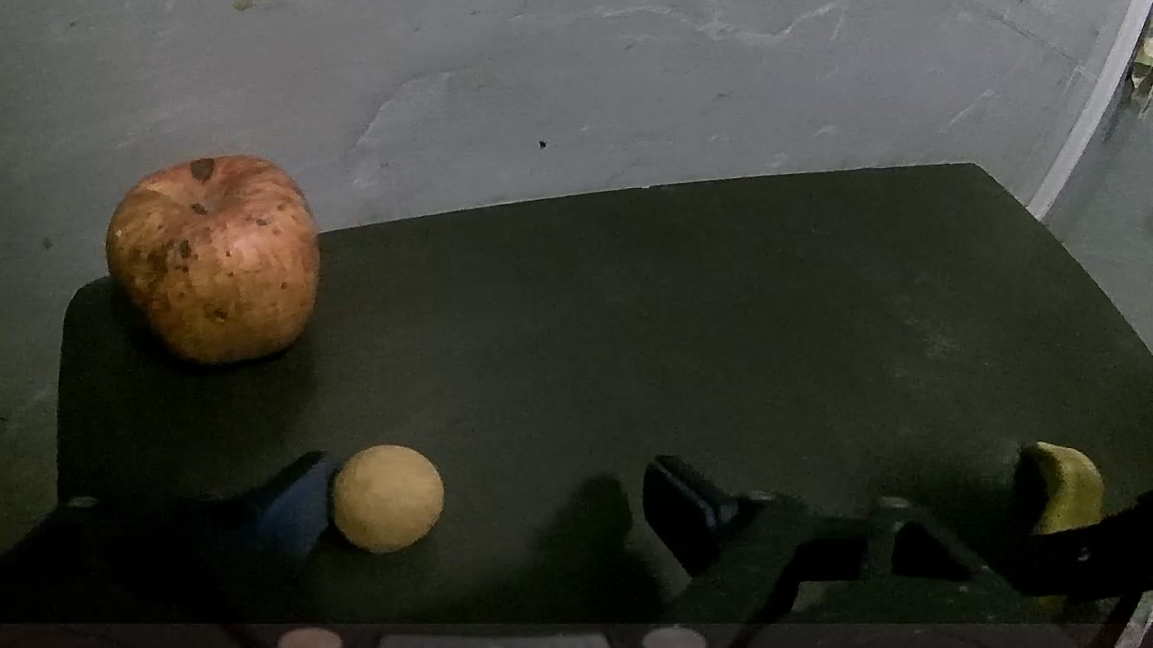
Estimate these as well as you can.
To get the small round yellow fruit at (x=388, y=497) over to the red speckled apple, would it have to go right or left in the image?
Left
in the picture, is the red speckled apple down or up relative to the small round yellow fruit at (x=388, y=497)?
Up
Is the small round yellow fruit at (x=388, y=497) too wide for the robot's fingers, which open to 0.4 in?
Yes
